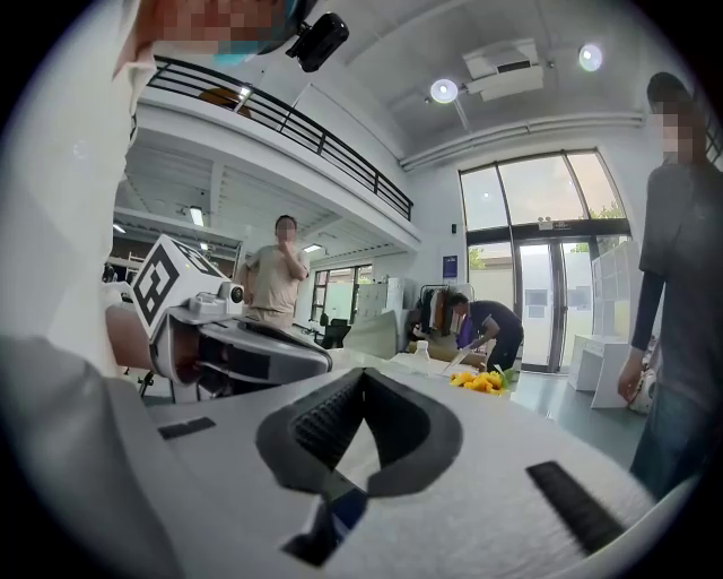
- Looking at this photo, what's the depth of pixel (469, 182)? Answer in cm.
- 340.2 centimeters.
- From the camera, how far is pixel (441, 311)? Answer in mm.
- 2910 millimeters.
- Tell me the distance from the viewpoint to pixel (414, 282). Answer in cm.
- 385.9 centimeters.
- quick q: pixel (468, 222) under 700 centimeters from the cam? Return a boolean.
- True
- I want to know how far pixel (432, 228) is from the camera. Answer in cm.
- 374.2 centimeters.
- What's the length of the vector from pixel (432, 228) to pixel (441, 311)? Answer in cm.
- 198.7 centimeters.
